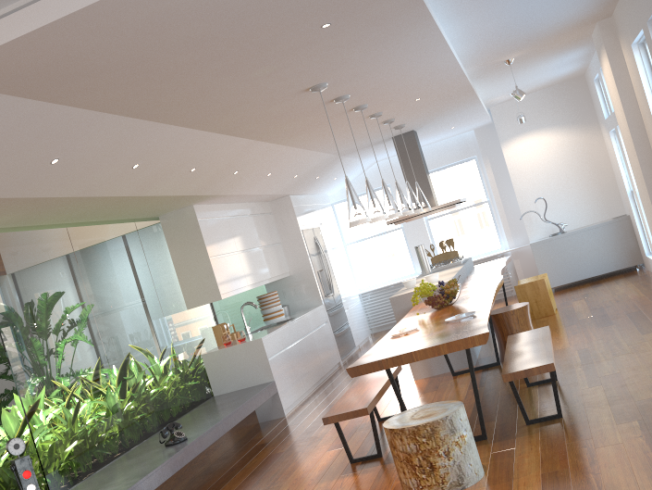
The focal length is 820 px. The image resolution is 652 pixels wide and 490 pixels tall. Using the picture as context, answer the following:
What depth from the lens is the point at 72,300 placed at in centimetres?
629

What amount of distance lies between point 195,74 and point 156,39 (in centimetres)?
78

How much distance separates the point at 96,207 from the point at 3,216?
103 centimetres

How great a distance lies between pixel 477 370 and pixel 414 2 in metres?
4.05

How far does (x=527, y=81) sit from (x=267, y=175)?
3713mm

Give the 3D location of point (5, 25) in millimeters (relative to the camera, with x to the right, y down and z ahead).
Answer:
(-1205, -823, 3054)

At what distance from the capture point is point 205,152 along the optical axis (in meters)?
6.45

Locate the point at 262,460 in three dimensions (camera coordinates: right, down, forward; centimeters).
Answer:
(-50, 170, 640)

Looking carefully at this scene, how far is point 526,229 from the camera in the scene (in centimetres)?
1179

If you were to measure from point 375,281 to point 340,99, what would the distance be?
22.7 ft

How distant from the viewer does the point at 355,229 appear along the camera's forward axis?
13067mm

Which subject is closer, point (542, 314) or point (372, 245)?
point (542, 314)

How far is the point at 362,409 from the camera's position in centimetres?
531

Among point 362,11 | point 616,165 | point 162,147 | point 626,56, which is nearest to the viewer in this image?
point 362,11

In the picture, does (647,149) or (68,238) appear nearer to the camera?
(68,238)

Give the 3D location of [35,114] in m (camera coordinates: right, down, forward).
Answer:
(-1.44, -0.65, 4.01)

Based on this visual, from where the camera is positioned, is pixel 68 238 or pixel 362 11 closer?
pixel 362 11

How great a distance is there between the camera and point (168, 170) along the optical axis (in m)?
6.24

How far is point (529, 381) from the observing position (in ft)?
21.2

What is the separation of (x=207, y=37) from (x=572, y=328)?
5.61 metres

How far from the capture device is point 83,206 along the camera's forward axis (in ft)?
19.4

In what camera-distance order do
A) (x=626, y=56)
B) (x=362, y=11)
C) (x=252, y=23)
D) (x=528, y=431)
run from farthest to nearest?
(x=626, y=56) → (x=528, y=431) → (x=362, y=11) → (x=252, y=23)

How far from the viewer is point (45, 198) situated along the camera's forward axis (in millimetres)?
5108
